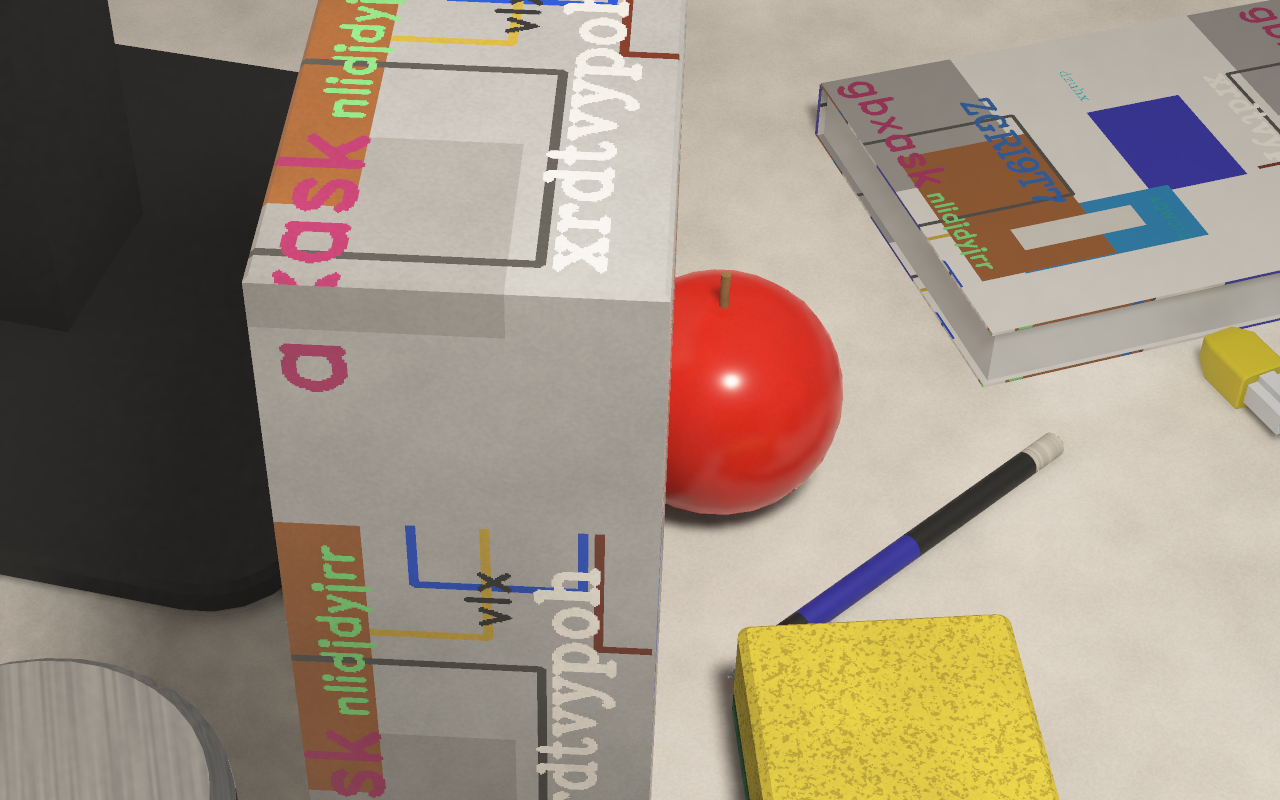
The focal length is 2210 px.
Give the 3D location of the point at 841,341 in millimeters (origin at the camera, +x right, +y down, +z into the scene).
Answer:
(58, -17, 638)

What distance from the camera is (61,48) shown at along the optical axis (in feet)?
1.913

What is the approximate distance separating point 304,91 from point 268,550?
238 mm

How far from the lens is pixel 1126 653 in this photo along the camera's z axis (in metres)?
0.555

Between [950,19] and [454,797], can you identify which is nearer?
[454,797]

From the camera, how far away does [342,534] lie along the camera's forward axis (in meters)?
0.345

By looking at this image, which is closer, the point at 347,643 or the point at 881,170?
the point at 347,643

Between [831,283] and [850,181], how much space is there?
0.049m

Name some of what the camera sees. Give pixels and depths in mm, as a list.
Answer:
- pen (927, 534): 574 mm

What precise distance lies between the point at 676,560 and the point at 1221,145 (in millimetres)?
231

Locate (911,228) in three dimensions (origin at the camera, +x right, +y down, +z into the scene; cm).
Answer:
(8.1, -5.1, 65.6)

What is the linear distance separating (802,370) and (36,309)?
0.218 meters

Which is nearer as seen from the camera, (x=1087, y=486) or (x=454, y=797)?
(x=454, y=797)

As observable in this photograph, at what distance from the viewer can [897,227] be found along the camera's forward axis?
2.185ft

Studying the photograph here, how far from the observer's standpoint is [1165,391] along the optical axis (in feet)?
2.053

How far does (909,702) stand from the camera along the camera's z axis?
0.504 meters

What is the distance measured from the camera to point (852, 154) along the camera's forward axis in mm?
689

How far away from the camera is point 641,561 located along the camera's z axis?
34.6 cm
